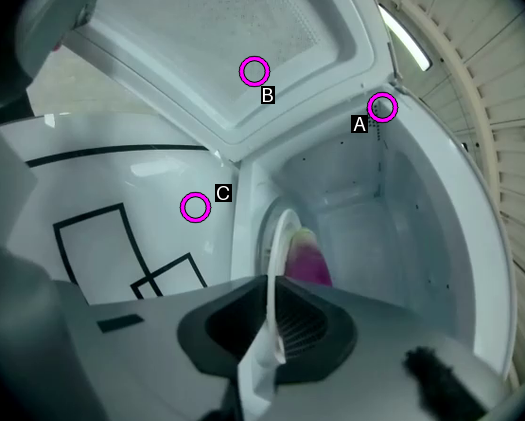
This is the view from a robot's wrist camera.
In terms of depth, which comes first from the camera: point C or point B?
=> Point B is closest.
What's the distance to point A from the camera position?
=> I'd estimate 9.7 cm.
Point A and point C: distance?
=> Close to 24.0 cm.
